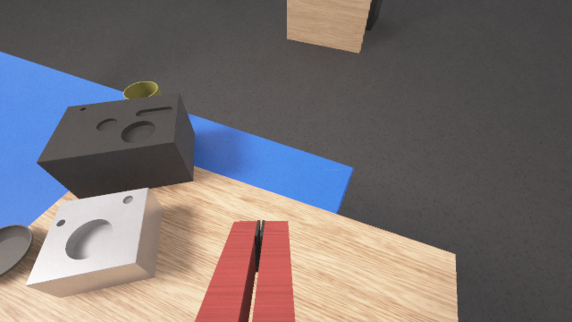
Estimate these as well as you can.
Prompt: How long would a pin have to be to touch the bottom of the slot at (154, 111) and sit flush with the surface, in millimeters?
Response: 4

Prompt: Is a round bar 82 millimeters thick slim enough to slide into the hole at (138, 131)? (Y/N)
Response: N

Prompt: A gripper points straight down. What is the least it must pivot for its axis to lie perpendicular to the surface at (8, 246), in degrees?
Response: 0

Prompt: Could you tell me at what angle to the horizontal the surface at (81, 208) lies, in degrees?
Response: 0

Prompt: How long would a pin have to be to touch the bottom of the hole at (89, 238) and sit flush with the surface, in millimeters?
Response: 12

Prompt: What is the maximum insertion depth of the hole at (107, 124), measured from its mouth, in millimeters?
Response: 4

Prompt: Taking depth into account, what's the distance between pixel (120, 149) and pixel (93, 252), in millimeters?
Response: 108

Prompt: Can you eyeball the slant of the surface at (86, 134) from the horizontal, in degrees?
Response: 0

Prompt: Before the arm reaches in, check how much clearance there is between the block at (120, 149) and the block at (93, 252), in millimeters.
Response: 34

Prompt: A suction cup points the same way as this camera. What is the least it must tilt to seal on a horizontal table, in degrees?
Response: 41

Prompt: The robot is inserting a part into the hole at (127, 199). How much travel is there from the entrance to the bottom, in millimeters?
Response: 4

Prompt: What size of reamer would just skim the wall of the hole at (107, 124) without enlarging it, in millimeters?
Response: 23

